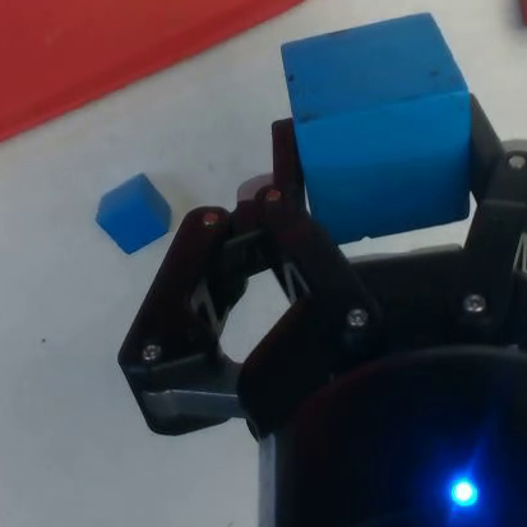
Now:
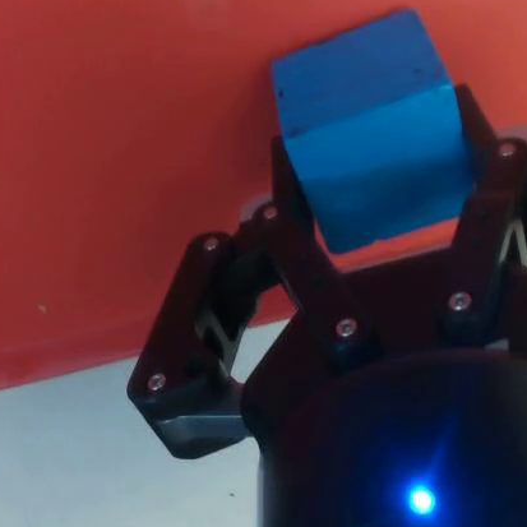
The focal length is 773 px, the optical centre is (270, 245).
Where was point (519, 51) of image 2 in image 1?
out of view
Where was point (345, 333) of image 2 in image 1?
moved
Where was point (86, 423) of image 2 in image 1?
out of view
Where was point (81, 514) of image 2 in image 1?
out of view
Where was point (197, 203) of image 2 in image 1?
out of view
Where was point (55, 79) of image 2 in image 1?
out of view
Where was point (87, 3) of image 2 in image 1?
out of view
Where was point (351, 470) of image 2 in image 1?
on the gripper
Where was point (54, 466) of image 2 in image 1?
out of view
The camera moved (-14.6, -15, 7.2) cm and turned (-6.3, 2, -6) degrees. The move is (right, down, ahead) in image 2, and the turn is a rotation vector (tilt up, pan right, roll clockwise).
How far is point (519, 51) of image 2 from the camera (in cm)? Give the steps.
Match in image 1: out of view, so can't triangulate
Depth by eye ~ 26.6 cm
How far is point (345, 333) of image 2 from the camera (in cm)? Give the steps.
Match in image 1: it moved, so can't triangulate
Depth by eye ~ 13.7 cm
